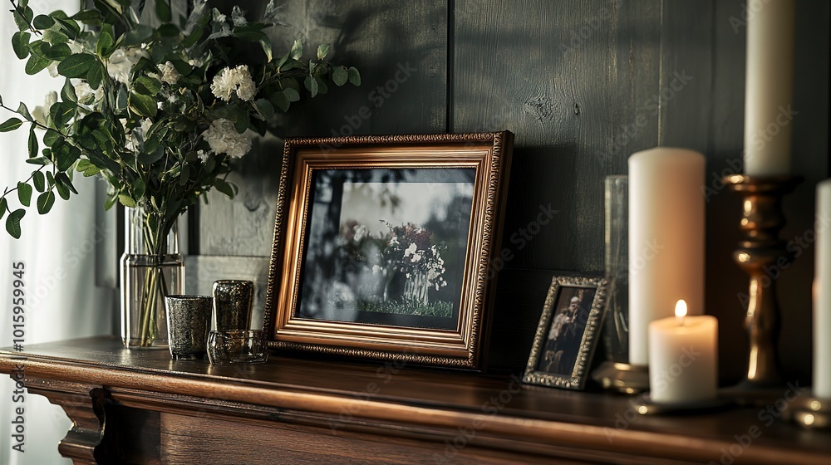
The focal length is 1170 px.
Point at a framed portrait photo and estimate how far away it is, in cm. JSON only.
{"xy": [387, 246], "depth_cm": 150.0}
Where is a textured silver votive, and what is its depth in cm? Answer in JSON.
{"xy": [188, 325], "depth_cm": 151.6}
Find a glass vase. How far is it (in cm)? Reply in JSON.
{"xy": [617, 270], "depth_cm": 133.5}
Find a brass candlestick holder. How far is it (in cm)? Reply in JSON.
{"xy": [759, 269], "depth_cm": 126.3}
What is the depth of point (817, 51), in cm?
129.0
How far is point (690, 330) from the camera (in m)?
1.207
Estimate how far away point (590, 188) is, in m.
1.424
